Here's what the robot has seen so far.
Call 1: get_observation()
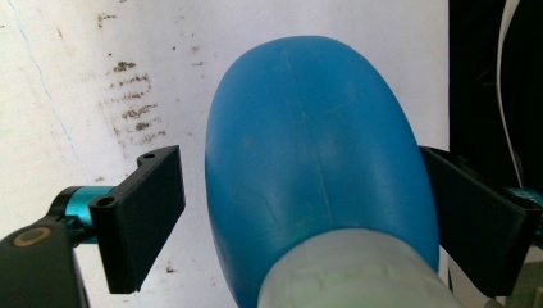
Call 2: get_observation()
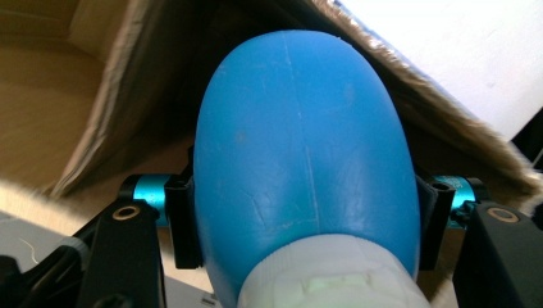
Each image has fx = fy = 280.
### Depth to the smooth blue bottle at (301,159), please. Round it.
3 inches

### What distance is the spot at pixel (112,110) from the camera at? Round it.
3 inches

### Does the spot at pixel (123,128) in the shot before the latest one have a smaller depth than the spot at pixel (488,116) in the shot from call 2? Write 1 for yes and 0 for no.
1

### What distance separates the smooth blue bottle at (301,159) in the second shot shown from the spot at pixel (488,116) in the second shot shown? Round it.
11 inches

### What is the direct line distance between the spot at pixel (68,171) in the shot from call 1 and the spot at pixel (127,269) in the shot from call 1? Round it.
8 inches

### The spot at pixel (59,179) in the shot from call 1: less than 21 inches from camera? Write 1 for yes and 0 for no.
1

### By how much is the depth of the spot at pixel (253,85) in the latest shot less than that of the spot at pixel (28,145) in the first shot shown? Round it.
5 inches

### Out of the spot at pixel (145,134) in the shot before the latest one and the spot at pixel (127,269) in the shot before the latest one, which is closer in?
The spot at pixel (127,269) in the shot before the latest one

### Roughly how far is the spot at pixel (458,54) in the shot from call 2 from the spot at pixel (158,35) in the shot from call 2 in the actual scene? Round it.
10 inches

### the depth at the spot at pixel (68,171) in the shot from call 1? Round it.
9 inches

